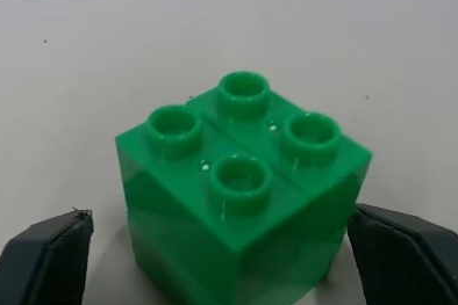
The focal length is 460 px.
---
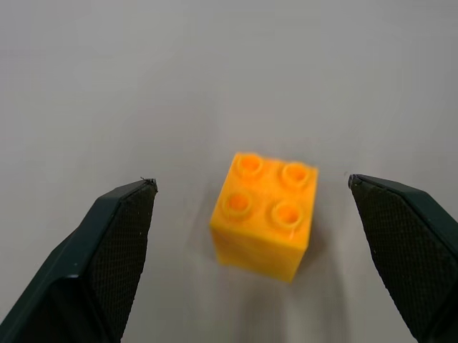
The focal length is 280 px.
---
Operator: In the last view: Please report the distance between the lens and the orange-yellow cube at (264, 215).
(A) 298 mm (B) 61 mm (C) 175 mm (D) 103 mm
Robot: D
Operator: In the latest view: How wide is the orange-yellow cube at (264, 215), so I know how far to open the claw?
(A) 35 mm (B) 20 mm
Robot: A
